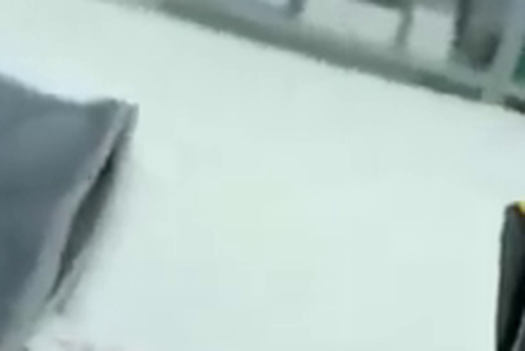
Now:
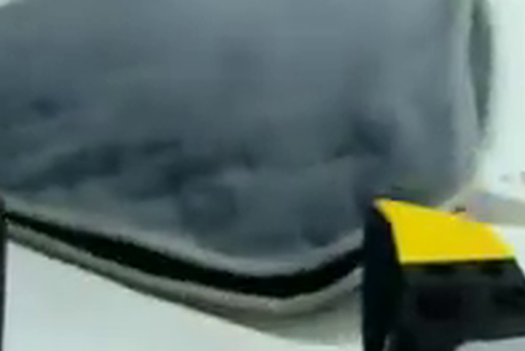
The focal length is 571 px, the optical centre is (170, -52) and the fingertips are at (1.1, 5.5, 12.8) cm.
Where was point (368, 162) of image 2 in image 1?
out of view
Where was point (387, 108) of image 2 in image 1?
out of view
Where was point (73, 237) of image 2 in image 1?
out of view
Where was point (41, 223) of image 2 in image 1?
out of view
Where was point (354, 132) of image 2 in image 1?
out of view
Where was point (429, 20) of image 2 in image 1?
[57, 158]
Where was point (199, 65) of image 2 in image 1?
out of view
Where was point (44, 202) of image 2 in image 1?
out of view
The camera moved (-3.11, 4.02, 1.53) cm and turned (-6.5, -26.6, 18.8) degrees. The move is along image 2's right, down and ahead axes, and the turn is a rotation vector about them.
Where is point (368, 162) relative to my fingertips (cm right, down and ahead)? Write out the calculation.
Same point in image 1: out of view, so can't triangulate
Depth ≈ 18.5 cm
Right of the camera ≈ 7.1 cm
Down from the camera ≈ 7.6 cm
From the fingertips = (right, down, depth) - fingertips = (7.1, 7.6, 18.5) - (1.1, 5.5, 12.8) = (6.0, 2.1, 5.7) cm
Would closing now pinch that exact spot? no
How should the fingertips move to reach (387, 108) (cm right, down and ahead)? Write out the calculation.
Same point in image 1: out of view, so can't triangulate
Depth ≈ 21.3 cm
Right of the camera ≈ 8.8 cm
Down from the camera ≈ 6.5 cm
From the fingertips = (right, down, depth) - fingertips = (8.8, 6.5, 21.3) - (1.1, 5.5, 12.8) = (7.7, 1.0, 8.5) cm
Would closing now pinch that exact spot? no
